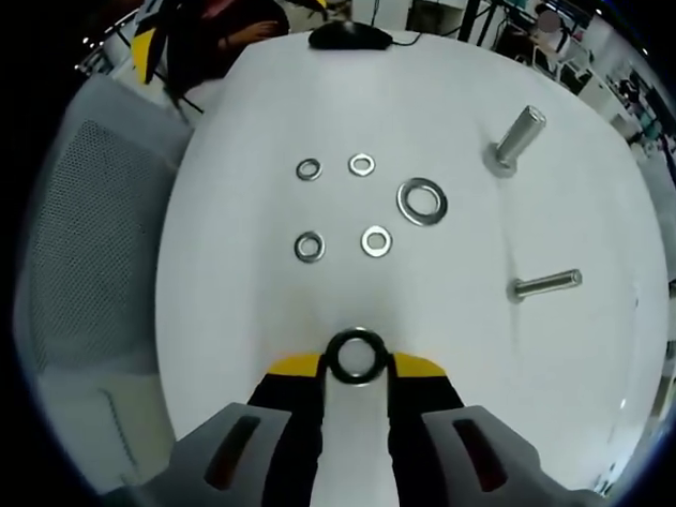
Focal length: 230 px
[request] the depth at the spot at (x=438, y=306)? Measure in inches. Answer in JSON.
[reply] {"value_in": 4.9}
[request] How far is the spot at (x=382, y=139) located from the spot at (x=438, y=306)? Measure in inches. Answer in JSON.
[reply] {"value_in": 4.9}
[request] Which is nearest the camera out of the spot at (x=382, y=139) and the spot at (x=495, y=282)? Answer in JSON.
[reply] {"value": "spot at (x=495, y=282)"}
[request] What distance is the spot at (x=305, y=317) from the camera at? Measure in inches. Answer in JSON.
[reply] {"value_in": 5.0}
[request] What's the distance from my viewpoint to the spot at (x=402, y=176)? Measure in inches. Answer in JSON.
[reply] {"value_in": 5.8}
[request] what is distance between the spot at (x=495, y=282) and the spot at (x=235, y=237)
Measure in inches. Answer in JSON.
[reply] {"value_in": 7.0}
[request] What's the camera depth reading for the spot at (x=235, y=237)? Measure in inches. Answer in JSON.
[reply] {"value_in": 5.7}
